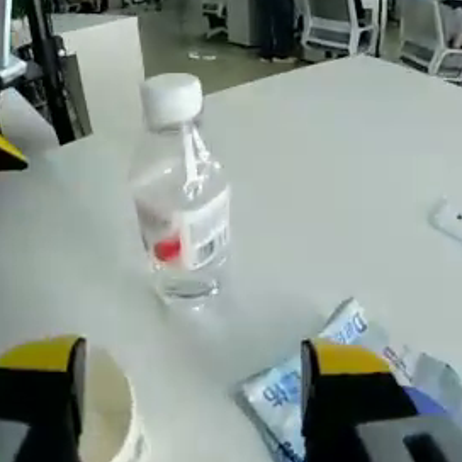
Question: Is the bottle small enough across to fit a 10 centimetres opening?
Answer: Yep

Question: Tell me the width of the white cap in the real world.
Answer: The white cap: about 3.1 centimetres.

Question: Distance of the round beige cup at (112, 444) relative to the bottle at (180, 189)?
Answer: Around 13.5 centimetres, point to point.

